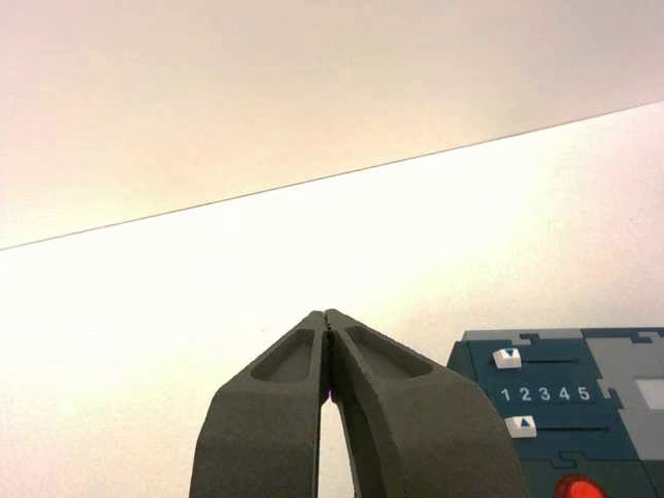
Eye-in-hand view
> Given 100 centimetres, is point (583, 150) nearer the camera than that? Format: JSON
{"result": true}
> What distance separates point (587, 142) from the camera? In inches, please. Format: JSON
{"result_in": 28.6}
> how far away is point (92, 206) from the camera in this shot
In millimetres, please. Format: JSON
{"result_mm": 580}
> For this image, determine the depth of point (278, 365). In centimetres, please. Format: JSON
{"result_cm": 9.5}
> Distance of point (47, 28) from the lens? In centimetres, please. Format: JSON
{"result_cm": 42.3}
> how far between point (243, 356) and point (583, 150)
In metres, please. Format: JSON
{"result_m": 0.592}
